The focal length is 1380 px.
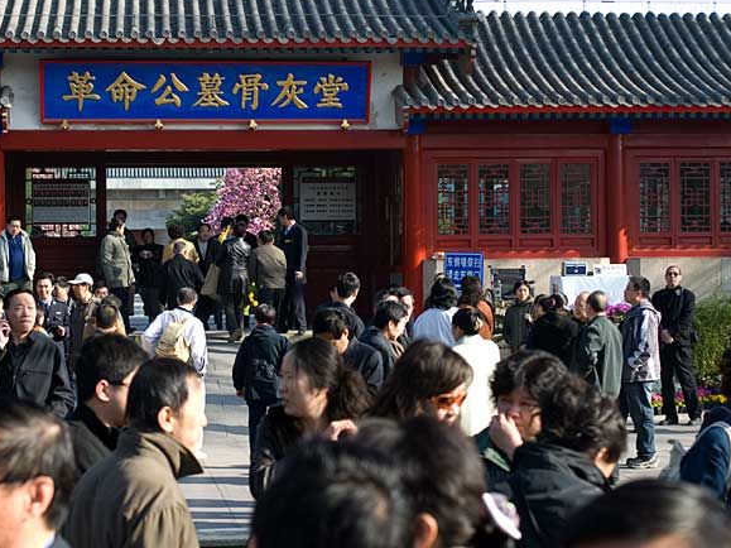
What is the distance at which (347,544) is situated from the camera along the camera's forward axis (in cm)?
222

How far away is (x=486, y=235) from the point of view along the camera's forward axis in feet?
67.3

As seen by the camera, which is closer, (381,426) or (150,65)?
(381,426)

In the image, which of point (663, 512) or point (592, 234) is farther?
point (592, 234)

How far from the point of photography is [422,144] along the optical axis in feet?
66.0

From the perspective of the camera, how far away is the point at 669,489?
219cm

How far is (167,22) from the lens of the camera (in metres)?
19.6

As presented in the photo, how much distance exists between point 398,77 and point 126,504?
16.8 m

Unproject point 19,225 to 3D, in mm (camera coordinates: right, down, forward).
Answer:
(-4472, -630, 17614)

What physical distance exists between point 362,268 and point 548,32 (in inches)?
189

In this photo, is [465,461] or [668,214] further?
[668,214]

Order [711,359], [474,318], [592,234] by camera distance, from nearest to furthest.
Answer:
[474,318] → [711,359] → [592,234]

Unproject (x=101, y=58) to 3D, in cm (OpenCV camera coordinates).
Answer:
(-372, -304, 1927)

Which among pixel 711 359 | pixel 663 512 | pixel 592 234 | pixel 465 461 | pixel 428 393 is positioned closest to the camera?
pixel 663 512

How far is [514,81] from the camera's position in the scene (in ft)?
66.7

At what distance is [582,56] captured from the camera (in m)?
21.4

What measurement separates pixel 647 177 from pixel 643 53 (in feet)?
7.40

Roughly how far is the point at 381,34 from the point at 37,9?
508cm

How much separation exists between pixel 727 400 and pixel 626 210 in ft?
52.8

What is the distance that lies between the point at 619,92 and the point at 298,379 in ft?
52.0

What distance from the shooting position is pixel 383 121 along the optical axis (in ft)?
65.7

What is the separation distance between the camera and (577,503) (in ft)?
12.3

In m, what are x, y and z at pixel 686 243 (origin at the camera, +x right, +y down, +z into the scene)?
(4.81, -0.46, 21.04)
